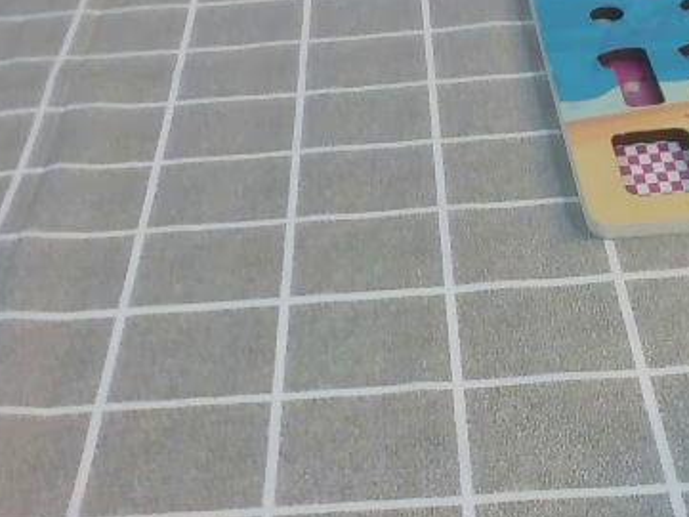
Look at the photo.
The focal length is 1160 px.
Checking: how far is the spot at pixel x=182, y=258 from the spot at pixel x=472, y=315?
a: 3.7 inches
b: 7.9 inches
-> a
Under 6 inches from the camera, the spot at pixel x=285, y=220?
a: Yes
b: No
-> b
So how far away from us is the spot at pixel x=2, y=321 in this picture?
a: 7.5 inches
b: 13.4 inches
-> b
Could you estimate how far the spot at pixel x=472, y=315 is from the camera?
a: 31.3 inches
b: 12.5 inches
c: 19.8 inches
-> b
Give me the depth of the spot at pixel x=10, y=287.
a: 13.9 inches
b: 4.8 inches
c: 8.1 inches
-> a
depth from camera for the spot at pixel x=182, y=258
a: 23.5 inches
b: 67.1 inches
c: 39.7 inches
d: 13.9 inches
-> d
What is the direct line distance between the spot at pixel x=285, y=220 and the spot at pixel x=270, y=214?
-> 0.2 inches
